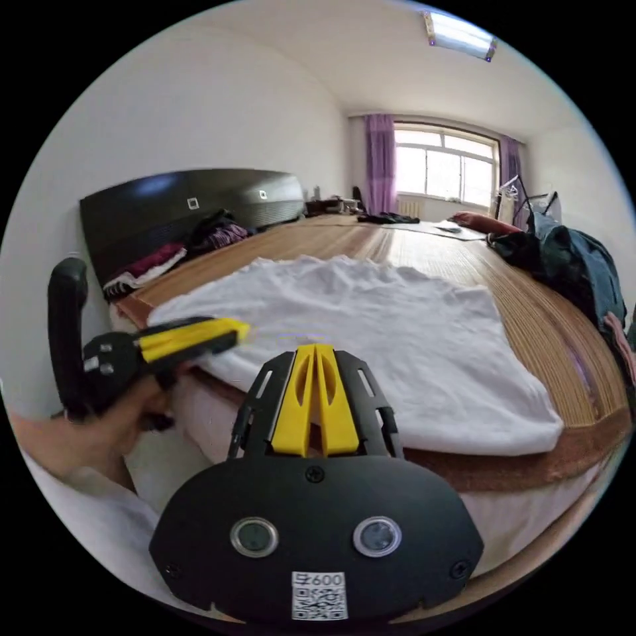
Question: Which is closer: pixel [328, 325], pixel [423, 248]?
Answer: pixel [328, 325]

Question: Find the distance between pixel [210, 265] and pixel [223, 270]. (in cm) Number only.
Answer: 18.4

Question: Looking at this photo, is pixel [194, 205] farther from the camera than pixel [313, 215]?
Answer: No.

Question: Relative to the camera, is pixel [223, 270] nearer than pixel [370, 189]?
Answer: Yes.

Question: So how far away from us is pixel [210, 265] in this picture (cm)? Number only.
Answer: 81.0

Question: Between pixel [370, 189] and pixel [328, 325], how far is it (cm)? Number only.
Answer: 595.9

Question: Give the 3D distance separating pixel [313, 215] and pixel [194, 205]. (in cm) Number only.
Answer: 202.9

